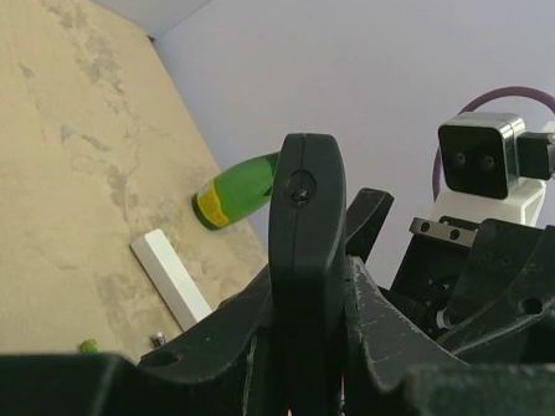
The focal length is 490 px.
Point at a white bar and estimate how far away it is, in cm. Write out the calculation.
Pixel: (154, 251)
Edge pixels: (157, 287), (185, 269)
Size in pixels = √((185 − 157)² + (287 − 269)²) = 33 px
Physical size ≈ 3.3 cm
Distance = focal length × physical size ÷ size in pixels = 490 × 3.3 ÷ 33 = 49.0 cm
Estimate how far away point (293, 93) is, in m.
0.83
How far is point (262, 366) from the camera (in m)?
0.09
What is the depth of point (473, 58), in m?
0.78
